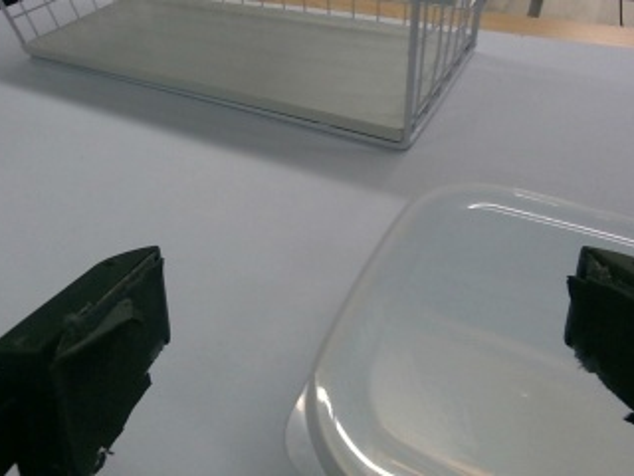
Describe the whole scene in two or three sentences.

Two dark gripper fingers with ragged coverings reach over a pale, bluish-grey surface. A translucent plastic item with rounded corners sits at the lower right, and a white wire basket with a flat, light-coloured bottom stands at the back.

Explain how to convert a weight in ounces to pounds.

Divide the number of ounces by 16 to get pounds.

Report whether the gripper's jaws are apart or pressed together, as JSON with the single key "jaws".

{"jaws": "apart"}

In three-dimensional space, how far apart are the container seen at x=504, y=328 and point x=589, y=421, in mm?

45 millimeters.

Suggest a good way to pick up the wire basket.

Grip it by its wire frame.

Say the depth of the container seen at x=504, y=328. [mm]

185 millimeters.

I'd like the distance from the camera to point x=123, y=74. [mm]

366 millimeters.

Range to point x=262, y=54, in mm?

355 millimeters.

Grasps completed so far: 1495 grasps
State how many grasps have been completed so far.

1495 grasps

